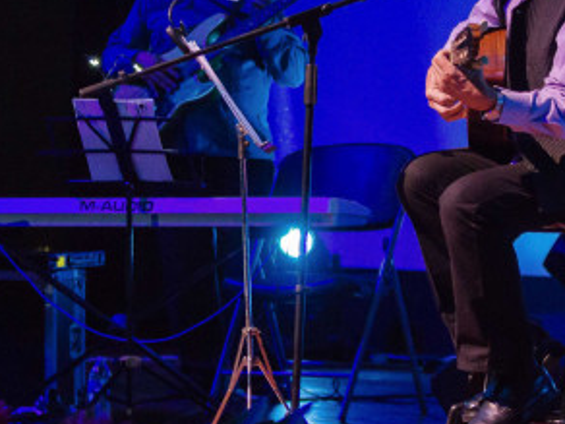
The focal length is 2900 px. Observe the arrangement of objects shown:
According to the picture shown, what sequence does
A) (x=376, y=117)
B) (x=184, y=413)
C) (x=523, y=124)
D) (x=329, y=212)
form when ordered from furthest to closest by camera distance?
1. (x=376, y=117)
2. (x=184, y=413)
3. (x=329, y=212)
4. (x=523, y=124)

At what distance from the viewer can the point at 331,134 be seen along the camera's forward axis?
12.8m

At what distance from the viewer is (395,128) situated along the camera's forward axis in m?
12.6

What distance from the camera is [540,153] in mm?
6515

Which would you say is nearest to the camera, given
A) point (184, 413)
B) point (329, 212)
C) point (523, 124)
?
point (523, 124)

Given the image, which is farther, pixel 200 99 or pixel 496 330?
pixel 200 99

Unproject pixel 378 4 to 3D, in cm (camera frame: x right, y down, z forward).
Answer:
(42, -91, 1272)

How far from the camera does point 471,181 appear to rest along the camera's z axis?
21.8ft

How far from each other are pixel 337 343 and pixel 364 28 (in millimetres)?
1391

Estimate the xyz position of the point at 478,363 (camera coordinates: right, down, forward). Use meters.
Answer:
(0.45, 0.35, 6.71)

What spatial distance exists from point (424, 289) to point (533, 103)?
20.9 feet

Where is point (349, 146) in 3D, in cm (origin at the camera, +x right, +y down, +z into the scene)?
(25, -25, 1093)

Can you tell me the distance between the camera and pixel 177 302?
34.2ft

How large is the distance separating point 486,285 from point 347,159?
4269mm

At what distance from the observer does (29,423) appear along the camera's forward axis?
29.0 feet

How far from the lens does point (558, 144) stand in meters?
6.46

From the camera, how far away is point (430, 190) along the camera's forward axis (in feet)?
23.2

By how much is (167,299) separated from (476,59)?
2106 mm

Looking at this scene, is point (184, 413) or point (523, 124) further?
point (184, 413)

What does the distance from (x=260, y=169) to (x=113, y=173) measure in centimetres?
142

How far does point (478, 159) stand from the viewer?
7.09 meters

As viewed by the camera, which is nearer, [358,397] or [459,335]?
[459,335]

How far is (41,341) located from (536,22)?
299 cm
